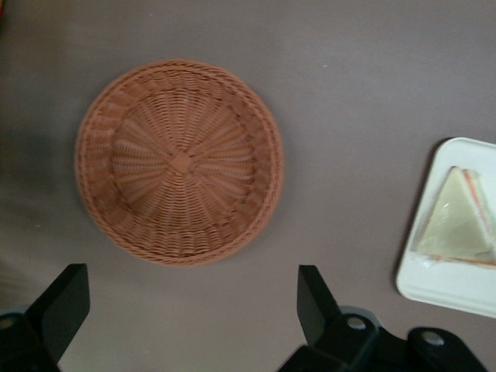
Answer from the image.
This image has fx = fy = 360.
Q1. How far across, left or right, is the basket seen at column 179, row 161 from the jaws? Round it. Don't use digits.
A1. five centimetres to the left

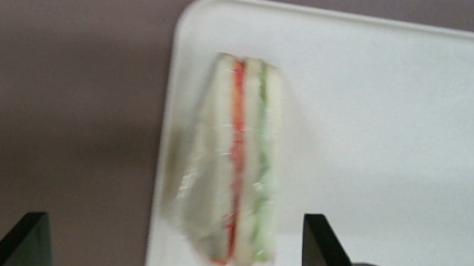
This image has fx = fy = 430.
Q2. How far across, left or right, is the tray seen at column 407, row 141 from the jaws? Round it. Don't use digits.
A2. seventeen centimetres to the right

